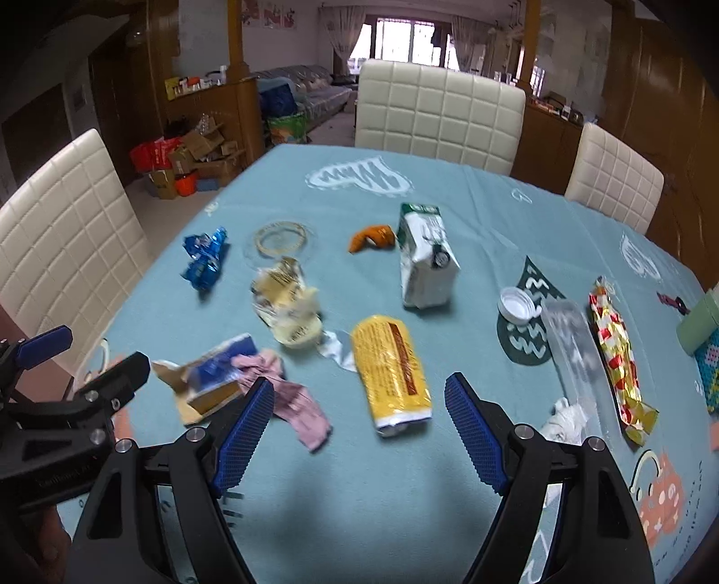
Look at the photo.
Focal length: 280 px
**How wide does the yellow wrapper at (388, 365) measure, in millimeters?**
Approximately 40mm.

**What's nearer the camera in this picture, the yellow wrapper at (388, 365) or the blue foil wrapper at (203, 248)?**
Going with the yellow wrapper.

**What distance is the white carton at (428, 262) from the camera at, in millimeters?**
That's 199mm.

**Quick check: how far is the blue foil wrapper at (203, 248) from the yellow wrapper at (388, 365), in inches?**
I get 8.4in.

